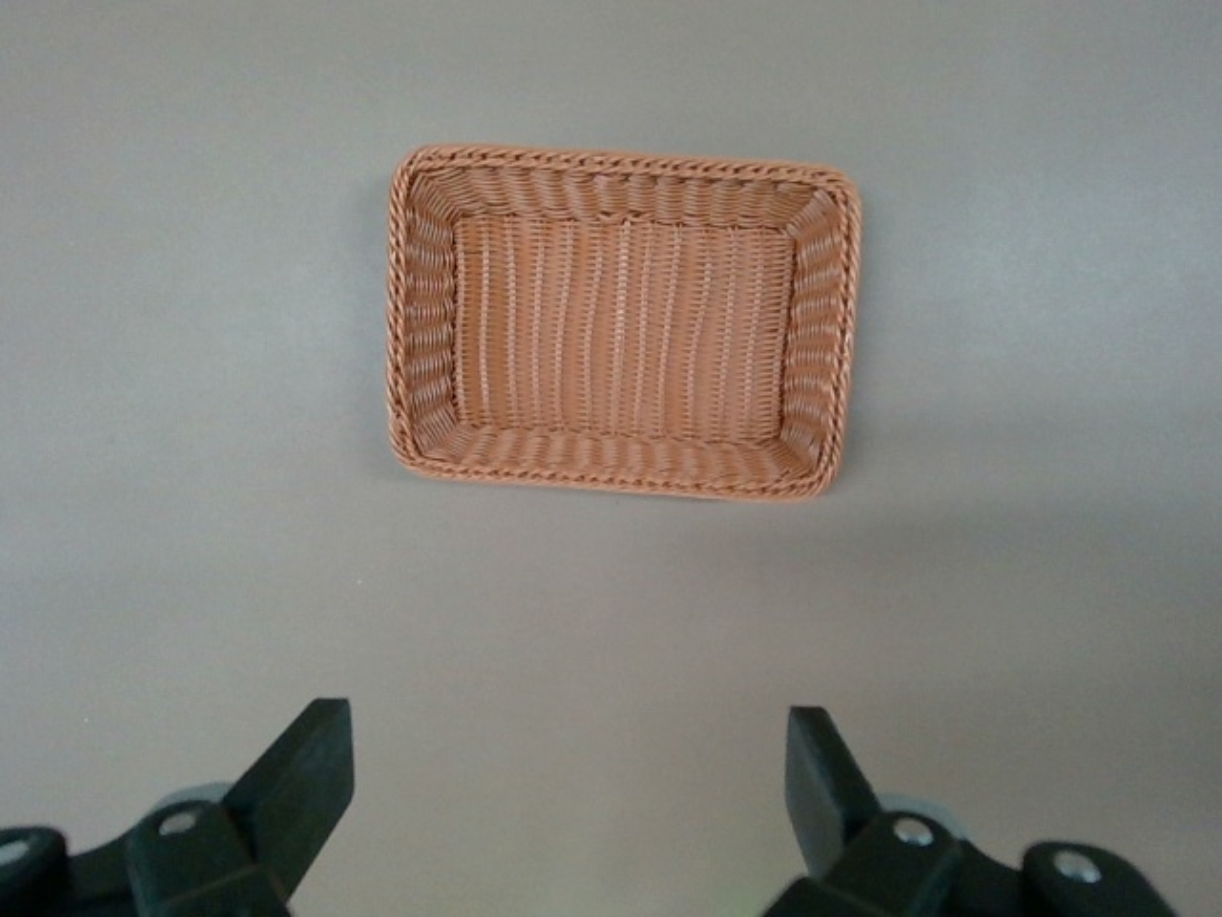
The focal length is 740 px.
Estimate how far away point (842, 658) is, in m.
0.640
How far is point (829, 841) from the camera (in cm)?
11.9
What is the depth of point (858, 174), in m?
0.582
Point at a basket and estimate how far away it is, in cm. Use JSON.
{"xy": [617, 319], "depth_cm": 60.2}
